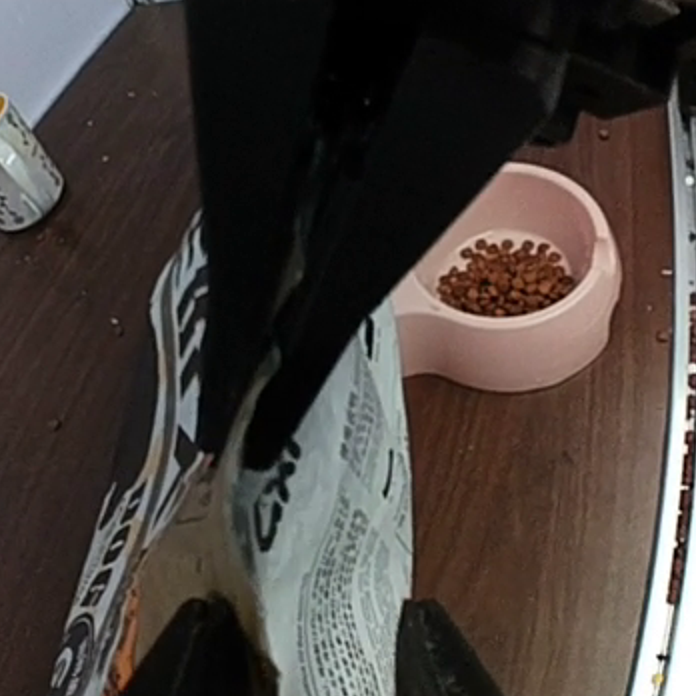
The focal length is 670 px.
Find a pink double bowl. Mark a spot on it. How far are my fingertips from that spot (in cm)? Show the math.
Where the fingertips would meet: at (313, 628), depth ≈ 9.3 cm
Pink double bowl: at (525, 353), depth ≈ 37.7 cm
Forward = object depth - fingertip depth = 37.7 - 9.3 = 28.4 cm
Right of the fingertips ≈ 12.7 cm
Down from the fingertips ≈ -1.0 cm
Distance = √(forward² + right² + down²) = √(28.4² + 12.7² + (-1.0)²) = 31.1 cm
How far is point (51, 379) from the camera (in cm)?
51.4
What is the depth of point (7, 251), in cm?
63.4
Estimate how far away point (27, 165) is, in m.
0.602
